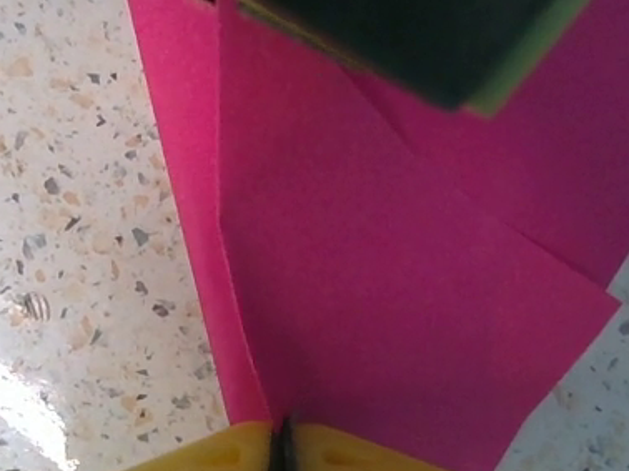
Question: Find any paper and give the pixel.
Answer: (403, 257)

